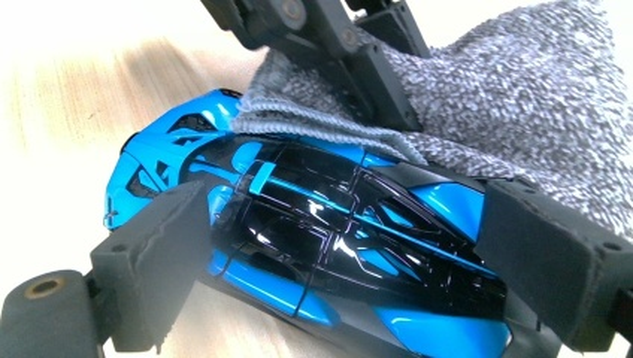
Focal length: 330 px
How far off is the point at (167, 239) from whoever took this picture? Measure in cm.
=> Approx. 6.7 cm.
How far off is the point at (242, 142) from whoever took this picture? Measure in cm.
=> Approx. 11.6 cm.
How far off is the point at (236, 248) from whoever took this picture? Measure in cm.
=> Approx. 10.1 cm.
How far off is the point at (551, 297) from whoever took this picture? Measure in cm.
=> Approx. 6.5 cm.
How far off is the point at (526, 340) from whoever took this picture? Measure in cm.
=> Approx. 7.9 cm.
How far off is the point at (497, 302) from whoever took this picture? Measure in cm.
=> Approx. 8.6 cm.
